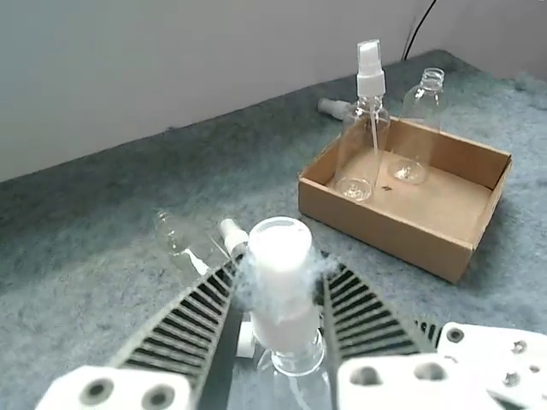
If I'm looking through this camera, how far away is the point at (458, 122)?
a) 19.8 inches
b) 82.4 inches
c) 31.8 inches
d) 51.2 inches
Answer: a)
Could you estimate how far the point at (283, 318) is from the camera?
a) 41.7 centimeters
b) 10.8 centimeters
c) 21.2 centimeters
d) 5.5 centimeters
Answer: b)
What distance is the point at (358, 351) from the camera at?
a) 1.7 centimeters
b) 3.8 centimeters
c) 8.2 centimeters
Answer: c)
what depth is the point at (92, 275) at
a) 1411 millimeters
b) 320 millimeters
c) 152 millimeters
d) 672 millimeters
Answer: b)
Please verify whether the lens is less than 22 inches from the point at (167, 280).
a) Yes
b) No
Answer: a)
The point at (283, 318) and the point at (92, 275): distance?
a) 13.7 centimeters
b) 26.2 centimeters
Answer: b)
